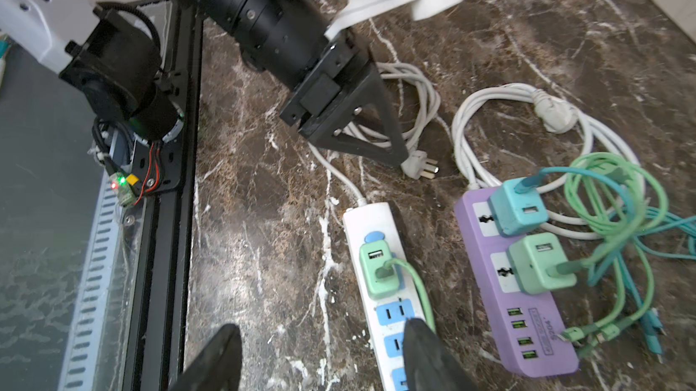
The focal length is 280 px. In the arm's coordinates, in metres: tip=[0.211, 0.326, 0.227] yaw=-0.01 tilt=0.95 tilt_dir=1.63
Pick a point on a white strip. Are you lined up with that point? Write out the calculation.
White strip: pixel (369, 221)
Where the gripper would land if it went straight down: (339, 332)
Offset right in the image: about 0.037 m
Offset up in the image: about 0.097 m
Image right, in the arm's axes = (cos(yaw), sin(yaw)) = (cos(-0.01), sin(-0.01)) = (1.000, -0.010)
Image up, in the arm's axes = (-sin(yaw), cos(yaw)) = (0.010, 1.000)
Move = offset right * image right + offset up * image up = 0.037 * (1.000, -0.010) + 0.097 * (0.010, 1.000) = (0.038, 0.097) m
Target = tip + move = (0.211, 0.326) + (0.038, 0.097) = (0.249, 0.423) m
Distance to move = sqrt(0.038^2 + 0.097^2) = 0.104 m
Lined up (within 0.02 m)? 0.104 >= 0.02, so no
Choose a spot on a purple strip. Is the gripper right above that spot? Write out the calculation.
Purple strip: pixel (549, 355)
Where the gripper would land if it went straight down: (339, 332)
Offset right in the image: about 0.177 m
Offset up in the image: about -0.017 m
Image right, in the arm's axes = (cos(yaw), sin(yaw)) = (cos(-0.01), sin(-0.01)) = (1.000, -0.010)
Image up, in the arm's axes = (-sin(yaw), cos(yaw)) = (0.010, 1.000)
Move = offset right * image right + offset up * image up = 0.177 * (1.000, -0.010) + (-0.017) * (0.010, 1.000) = (0.177, -0.019) m
Target = tip + move = (0.211, 0.326) + (0.177, -0.019) = (0.388, 0.307) m
Distance to move = sqrt(0.177^2 + (-0.019)^2) = 0.178 m
Lined up (within 0.02 m)? 0.178 >= 0.02, so no
